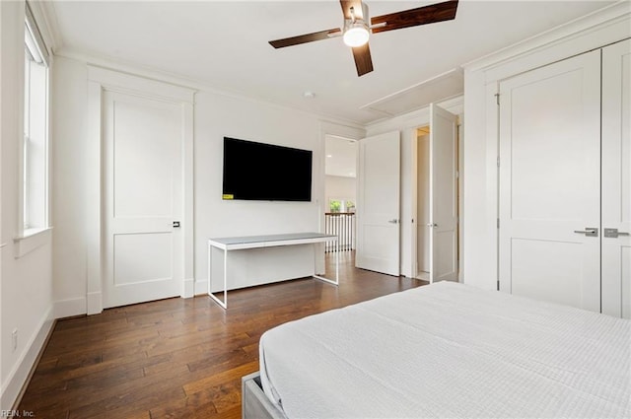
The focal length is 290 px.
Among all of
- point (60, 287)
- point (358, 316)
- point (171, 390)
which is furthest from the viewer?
point (60, 287)

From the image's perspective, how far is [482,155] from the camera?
3.02 meters

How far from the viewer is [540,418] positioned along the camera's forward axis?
736mm

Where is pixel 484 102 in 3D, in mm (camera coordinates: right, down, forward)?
(1753, -1114, 3002)

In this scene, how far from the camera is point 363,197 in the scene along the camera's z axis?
5.24 m

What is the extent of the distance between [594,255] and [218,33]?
3666 millimetres

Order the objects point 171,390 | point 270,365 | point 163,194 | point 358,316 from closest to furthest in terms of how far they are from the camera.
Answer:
point 270,365 → point 358,316 → point 171,390 → point 163,194

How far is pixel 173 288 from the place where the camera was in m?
3.50

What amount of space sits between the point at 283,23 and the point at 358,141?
123 inches

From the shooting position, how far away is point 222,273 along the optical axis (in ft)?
12.4

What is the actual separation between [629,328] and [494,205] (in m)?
1.79

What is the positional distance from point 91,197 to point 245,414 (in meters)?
2.78

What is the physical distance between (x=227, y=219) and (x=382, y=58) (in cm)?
265

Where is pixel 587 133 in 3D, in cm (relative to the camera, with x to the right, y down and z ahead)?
(224, -63, 239)

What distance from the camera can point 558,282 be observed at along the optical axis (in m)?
2.56

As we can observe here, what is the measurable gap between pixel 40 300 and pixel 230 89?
290cm

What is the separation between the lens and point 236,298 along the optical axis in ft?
11.6

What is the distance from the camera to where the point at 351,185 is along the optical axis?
1345cm

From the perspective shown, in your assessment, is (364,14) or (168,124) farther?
(168,124)

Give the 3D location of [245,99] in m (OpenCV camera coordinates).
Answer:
(-0.95, -1.51, 3.95)

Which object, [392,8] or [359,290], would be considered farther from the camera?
[359,290]

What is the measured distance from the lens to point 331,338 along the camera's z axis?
3.89ft
